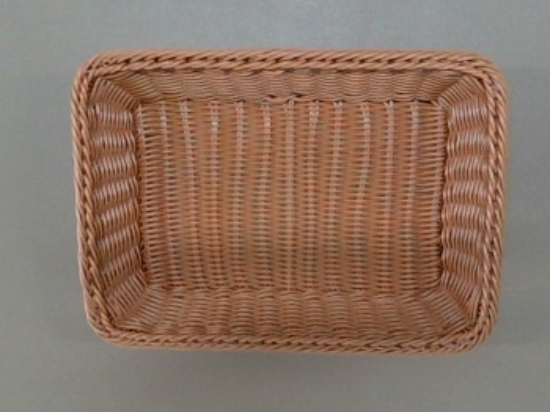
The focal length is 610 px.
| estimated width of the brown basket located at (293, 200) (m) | 0.34 |
